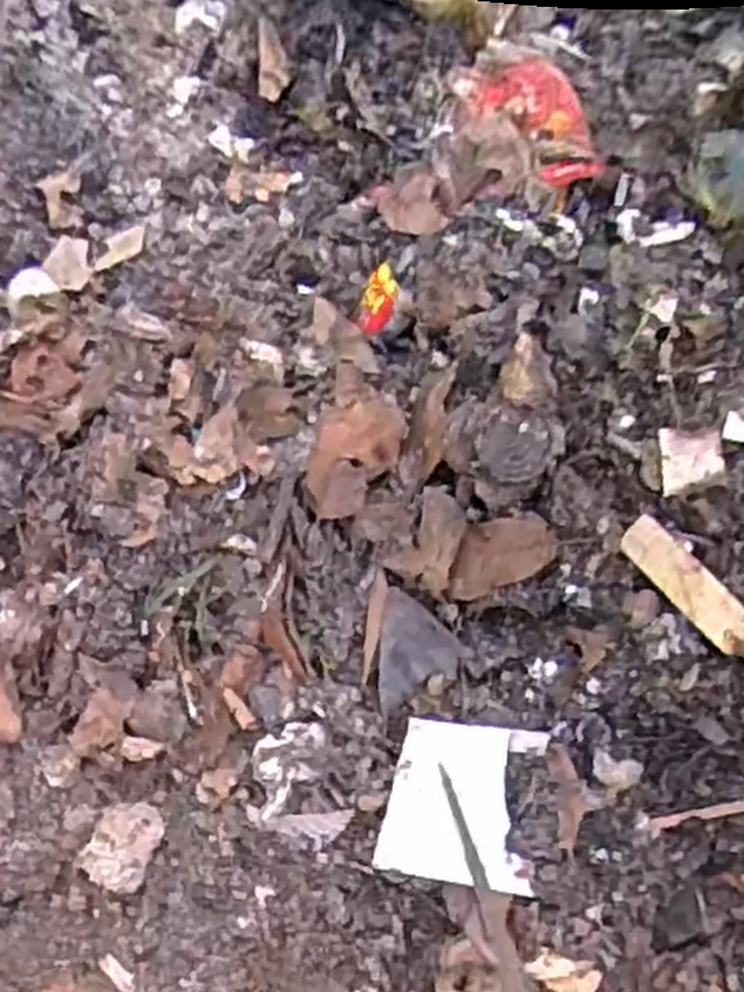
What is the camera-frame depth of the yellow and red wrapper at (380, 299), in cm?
90.6
